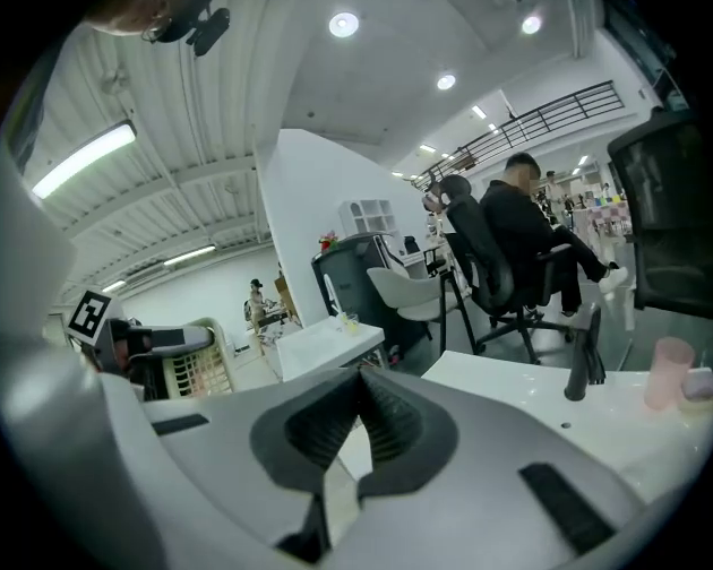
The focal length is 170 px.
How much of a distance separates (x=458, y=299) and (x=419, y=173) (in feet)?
22.521

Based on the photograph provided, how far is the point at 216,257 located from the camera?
359.9 cm

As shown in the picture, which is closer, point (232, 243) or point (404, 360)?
point (404, 360)

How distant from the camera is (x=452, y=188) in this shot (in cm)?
78.4

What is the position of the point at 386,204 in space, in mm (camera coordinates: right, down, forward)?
(567, -1544, 3040)

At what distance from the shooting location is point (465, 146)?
3.969 meters

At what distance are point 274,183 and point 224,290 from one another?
3.574 metres

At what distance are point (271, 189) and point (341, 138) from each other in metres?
5.125

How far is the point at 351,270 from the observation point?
1.263 m

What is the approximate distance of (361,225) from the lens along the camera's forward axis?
8.806 ft

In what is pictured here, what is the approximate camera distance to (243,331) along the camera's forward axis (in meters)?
3.880

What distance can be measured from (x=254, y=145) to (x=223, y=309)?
151.51 inches

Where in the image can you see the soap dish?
(204, 374)

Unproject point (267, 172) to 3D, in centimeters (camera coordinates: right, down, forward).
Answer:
(-87.8, -110.6, 139.5)

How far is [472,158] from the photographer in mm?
4046

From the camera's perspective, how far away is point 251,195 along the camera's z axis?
247.0cm

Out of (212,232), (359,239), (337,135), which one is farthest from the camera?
(337,135)

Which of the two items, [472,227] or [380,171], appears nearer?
[472,227]
